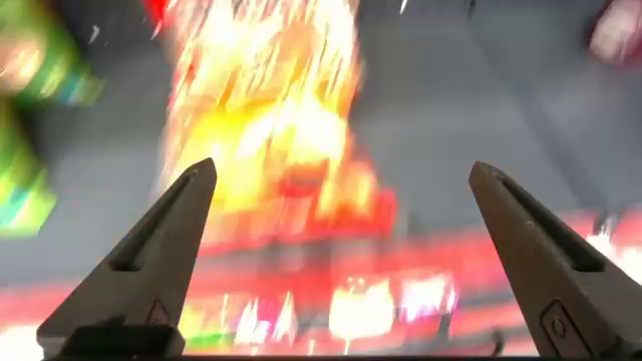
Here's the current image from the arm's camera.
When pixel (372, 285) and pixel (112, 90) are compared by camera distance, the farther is pixel (112, 90).
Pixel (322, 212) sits 9.5 inches from the camera.
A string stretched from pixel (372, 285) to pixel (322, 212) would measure 2.6 inches.
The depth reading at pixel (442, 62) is 13.8 inches.
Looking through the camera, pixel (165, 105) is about 13.0 inches away.
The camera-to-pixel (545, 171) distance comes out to 10.8 inches.
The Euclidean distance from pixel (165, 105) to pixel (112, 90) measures 2.5 inches.
